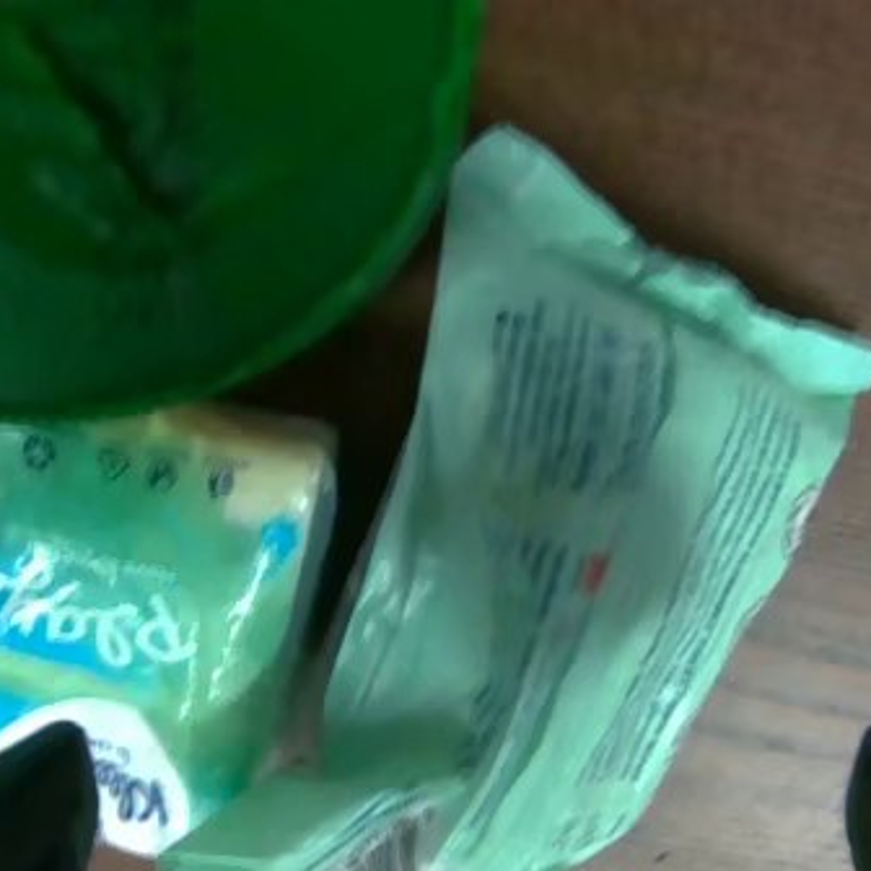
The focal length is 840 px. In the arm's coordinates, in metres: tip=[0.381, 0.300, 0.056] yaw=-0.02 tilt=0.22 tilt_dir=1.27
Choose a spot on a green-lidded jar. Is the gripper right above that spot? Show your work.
Green-lidded jar: pixel (53, 156)
Where the gripper would land: (449, 661)
Gap right in the picture: about -0.030 m
Gap up in the picture: about 0.063 m
Picture right, in the arm's axes = (cos(yaw), sin(yaw)) = (cos(-0.02), sin(-0.02)) = (1.000, -0.020)
Picture up, in the arm's axes = (-sin(yaw), cos(yaw)) = (0.020, 1.000)
Move = gap right * picture right + gap up * picture up = -0.030 * (1.000, -0.020) + 0.063 * (0.020, 1.000) = (-0.029, 0.064) m
Target = tip + move = (0.381, 0.300) + (-0.029, 0.064) = (0.352, 0.364) m
Length of the move = sqrt((-0.029)^2 + 0.064^2) = 0.070 m
Lined up (within 0.02 m)? 0.070 >= 0.02, so no
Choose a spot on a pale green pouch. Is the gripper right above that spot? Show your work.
Pale green pouch: pixel (600, 493)
Where the gripper would land: (449, 661)
Gap right in the picture: about 0.020 m
Gap up in the picture: about 0.026 m
Picture right, in the arm's axes = (cos(yaw), sin(yaw)) = (cos(-0.02), sin(-0.02)) = (1.000, -0.020)
Picture up, in the arm's axes = (-sin(yaw), cos(yaw)) = (0.020, 1.000)
Move = gap right * picture right + gap up * picture up = 0.020 * (1.000, -0.020) + 0.026 * (0.020, 1.000) = (0.021, 0.026) m
Target = tip + move = (0.381, 0.300) + (0.021, 0.026) = (0.402, 0.326) m
Length of the move = sqrt(0.021^2 + 0.026^2) = 0.033 m
Lined up (within 0.02 m)? 0.033 >= 0.02, so no
